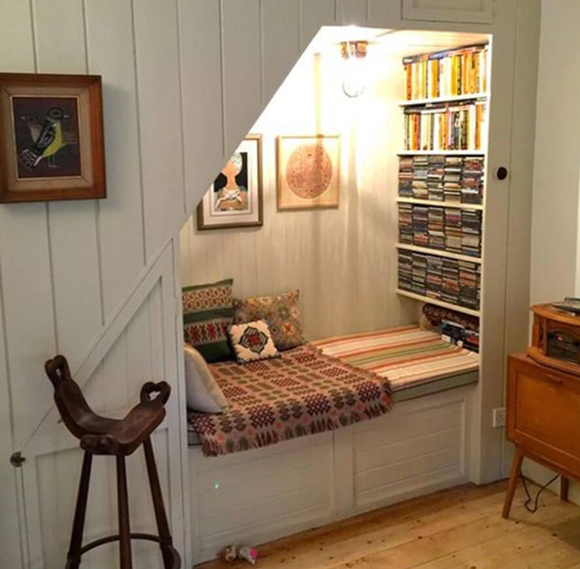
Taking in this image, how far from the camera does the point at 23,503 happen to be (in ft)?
8.29

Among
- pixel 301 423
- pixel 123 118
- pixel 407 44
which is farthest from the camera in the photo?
pixel 407 44

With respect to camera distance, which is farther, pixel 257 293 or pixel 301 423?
pixel 257 293

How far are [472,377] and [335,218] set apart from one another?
1.12 m

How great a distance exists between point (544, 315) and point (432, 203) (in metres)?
1.03

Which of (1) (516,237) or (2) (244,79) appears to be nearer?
(2) (244,79)

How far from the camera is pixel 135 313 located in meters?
2.62

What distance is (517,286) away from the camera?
3.50m

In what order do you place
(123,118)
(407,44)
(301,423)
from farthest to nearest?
(407,44)
(301,423)
(123,118)

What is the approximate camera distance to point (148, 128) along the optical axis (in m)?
2.56

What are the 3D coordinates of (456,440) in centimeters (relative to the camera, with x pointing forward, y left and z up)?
(356, -82, -77)

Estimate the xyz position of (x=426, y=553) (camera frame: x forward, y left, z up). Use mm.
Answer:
(2984, -568, -1117)

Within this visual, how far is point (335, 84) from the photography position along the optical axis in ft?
12.5

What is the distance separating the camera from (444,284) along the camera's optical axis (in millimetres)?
3759

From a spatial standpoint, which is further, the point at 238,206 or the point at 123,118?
the point at 238,206

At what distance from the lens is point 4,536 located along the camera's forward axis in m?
2.50

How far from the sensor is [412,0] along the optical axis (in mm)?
3017

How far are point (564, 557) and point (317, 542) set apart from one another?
1.02 metres

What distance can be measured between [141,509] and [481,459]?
1.71 m

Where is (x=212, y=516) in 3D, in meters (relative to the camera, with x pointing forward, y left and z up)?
(2.95, 0.32, -0.95)

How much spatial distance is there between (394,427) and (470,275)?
848 mm

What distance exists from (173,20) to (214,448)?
157cm

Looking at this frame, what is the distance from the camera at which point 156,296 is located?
2.64 metres
